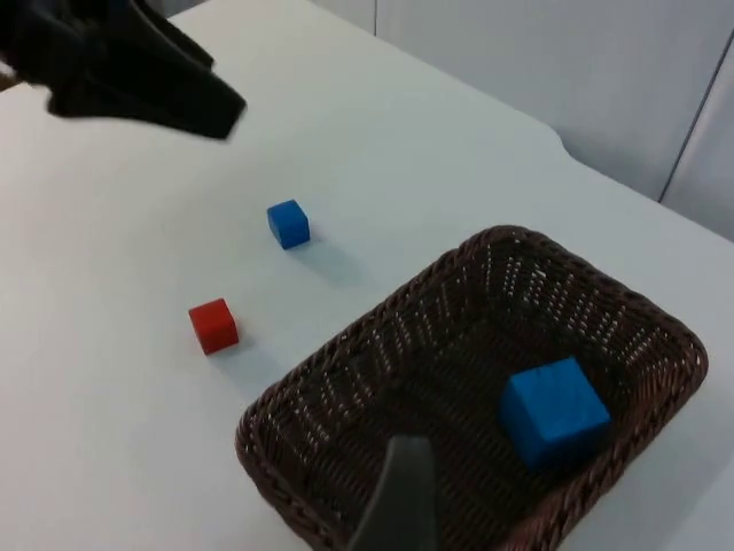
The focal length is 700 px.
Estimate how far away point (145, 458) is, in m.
0.500
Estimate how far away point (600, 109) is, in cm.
70.4
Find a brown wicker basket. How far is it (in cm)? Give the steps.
Location: (345, 380)
Opposite edges: (387, 298), (569, 531)
Apparent span = √((569 - 387)² + (531 - 298)²) = 296 px
Real span ≈ 19.6 cm
Depth = focal length × real span / apparent span = 700 × 19.6 / 296 = 46.4 cm
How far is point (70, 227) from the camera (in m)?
0.653
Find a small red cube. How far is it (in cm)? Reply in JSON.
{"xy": [215, 325], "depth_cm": 54.5}
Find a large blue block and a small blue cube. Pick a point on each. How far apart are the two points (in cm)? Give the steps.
Large blue block: pixel (553, 411), depth ≈ 45.3 cm
Small blue cube: pixel (288, 224), depth ≈ 62.1 cm
Gap in the image plane ≈ 23.5 cm
Depth gap = 62.1 - 45.3 = 16.8 cm
Straight-line distance = √(gap in the image plane² + depth gap²) = √(23.5² + 16.8²) = 28.9 cm
